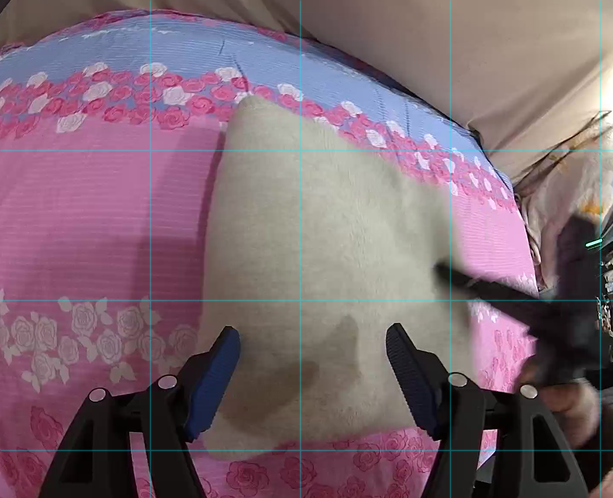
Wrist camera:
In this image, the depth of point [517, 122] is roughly 459mm.
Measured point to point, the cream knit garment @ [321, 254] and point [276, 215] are 42mm apart.
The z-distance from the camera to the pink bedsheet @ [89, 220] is 162mm.
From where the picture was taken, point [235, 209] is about 175mm away.
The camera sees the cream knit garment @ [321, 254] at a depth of 184mm.
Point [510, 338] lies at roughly 348mm from the camera.
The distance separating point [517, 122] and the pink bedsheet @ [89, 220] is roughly 833mm.
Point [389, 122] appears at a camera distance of 397mm.
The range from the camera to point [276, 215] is 179mm.
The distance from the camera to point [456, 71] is 382mm.
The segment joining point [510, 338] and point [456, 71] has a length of 527mm.
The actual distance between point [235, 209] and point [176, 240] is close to 61mm.
